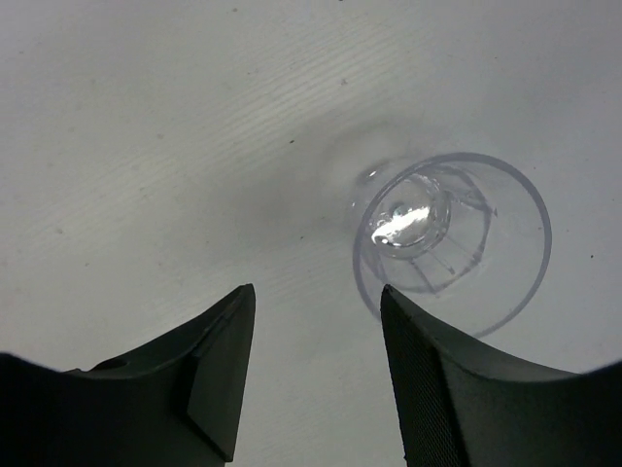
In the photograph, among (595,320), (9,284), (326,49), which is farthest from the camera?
(595,320)

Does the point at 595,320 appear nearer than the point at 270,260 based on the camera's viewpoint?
No

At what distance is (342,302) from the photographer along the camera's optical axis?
0.26m

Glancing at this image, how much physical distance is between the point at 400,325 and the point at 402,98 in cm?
15.6

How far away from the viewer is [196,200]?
9.30 inches

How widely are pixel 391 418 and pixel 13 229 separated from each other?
288mm

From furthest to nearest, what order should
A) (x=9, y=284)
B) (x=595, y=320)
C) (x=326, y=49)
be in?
(x=595, y=320), (x=9, y=284), (x=326, y=49)

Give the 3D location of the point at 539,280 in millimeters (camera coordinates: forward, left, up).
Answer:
(260, -152, -28)

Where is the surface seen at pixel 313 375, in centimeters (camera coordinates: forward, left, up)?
(27.2, 0.4, -9.6)

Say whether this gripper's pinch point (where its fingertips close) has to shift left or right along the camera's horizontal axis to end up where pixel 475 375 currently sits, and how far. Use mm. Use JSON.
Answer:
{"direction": "right", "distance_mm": 29}

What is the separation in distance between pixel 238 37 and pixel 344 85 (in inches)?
2.57

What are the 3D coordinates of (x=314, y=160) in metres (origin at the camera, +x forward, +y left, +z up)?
(0.233, 0.003, 0.048)

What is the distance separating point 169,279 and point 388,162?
0.520 ft

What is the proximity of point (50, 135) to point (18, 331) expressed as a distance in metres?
0.13

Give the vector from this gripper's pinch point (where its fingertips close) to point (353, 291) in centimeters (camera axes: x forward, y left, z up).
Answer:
(10.7, -2.4, -1.7)

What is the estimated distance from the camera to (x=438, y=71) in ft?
0.73

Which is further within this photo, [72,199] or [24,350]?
[24,350]

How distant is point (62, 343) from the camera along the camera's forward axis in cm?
25.8

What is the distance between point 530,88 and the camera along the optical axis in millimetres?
226

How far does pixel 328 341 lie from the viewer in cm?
26.6

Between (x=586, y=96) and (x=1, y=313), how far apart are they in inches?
15.64

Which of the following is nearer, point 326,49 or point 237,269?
point 326,49

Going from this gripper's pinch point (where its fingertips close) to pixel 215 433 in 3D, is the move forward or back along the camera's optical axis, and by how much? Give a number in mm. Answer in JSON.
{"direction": "back", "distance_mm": 53}

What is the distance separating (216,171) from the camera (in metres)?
0.23

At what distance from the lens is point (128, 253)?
9.58 inches

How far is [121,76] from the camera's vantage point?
0.708 ft

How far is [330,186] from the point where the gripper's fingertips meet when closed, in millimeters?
102
